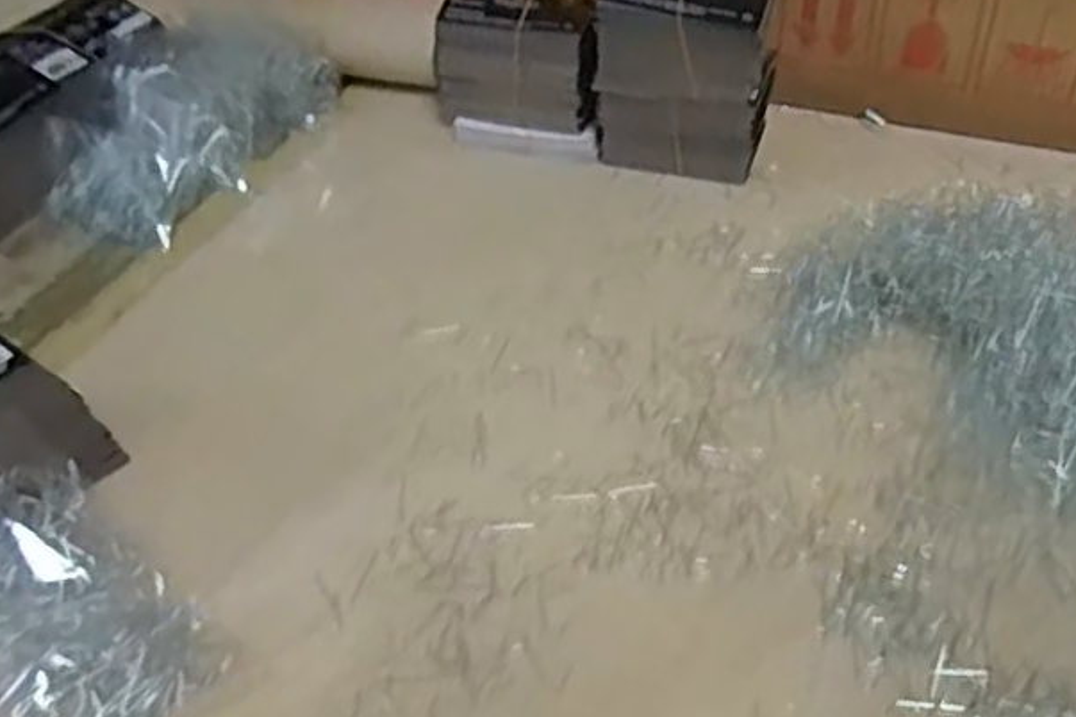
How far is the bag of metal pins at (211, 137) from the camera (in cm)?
74.5
